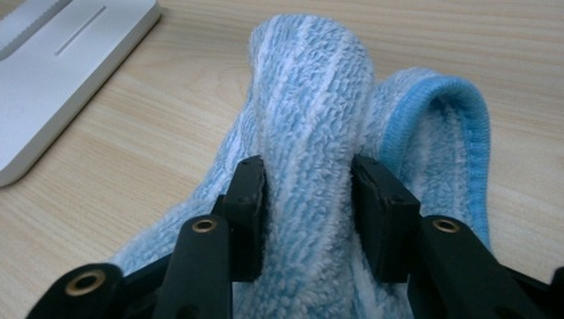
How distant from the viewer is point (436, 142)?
10.1cm

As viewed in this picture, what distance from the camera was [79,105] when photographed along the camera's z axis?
0.178 m

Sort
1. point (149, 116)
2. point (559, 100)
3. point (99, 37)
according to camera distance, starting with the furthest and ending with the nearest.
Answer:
1. point (99, 37)
2. point (149, 116)
3. point (559, 100)

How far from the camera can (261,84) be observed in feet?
0.314

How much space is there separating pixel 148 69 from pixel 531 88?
215 mm

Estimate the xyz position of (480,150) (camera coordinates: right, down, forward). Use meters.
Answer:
(0.069, -0.003, 0.099)

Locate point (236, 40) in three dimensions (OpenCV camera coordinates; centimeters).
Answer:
(-3.0, -7.9, 19.2)

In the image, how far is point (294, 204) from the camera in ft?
0.254

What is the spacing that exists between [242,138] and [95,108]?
0.116 m

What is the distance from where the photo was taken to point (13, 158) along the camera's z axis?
0.499 feet

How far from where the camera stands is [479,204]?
10.0 cm

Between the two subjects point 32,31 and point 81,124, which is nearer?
point 81,124

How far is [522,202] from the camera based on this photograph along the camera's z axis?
10.9 cm

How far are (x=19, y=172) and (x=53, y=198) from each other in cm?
3.0

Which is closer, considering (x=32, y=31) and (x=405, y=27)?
(x=405, y=27)

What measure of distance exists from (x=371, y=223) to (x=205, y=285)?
44 millimetres

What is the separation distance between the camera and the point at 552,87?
0.133 meters

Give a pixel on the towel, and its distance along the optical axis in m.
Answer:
(313, 100), 0.086 m
